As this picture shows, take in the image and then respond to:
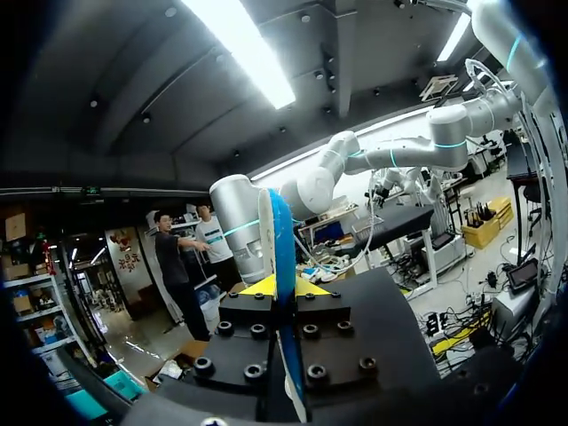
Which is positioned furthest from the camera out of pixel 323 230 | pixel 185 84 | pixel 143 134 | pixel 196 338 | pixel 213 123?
pixel 323 230

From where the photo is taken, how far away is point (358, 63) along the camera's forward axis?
2.730 meters

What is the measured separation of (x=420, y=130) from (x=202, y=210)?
571.0 centimetres

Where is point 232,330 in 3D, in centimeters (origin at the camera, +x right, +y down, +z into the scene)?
(-2.2, 5.2, 6.5)

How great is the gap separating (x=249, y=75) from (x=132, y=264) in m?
3.345

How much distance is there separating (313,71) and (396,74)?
2481mm

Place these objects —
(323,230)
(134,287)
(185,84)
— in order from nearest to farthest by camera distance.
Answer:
(185,84) < (134,287) < (323,230)

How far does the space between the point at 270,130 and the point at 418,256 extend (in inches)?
164.12

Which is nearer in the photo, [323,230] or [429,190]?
[429,190]

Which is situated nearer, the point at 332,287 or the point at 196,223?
the point at 332,287

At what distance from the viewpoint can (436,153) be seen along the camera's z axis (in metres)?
0.394

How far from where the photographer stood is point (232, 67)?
2.093m

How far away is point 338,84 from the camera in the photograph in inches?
108.74

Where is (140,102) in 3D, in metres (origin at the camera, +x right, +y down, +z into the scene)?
(-2.124, -1.551, 1.788)

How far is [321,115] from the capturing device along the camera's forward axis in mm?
4425

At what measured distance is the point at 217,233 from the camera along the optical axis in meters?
2.677

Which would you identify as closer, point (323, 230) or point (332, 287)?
point (332, 287)

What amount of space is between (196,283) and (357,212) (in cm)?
409.7

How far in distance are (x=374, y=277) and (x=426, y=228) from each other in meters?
0.916

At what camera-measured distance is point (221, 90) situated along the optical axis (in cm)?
248.0

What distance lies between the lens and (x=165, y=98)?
80.53 inches

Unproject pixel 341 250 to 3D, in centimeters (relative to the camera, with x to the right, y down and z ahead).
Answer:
(55.0, 42.0, 177.6)

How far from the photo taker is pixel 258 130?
419.7 cm
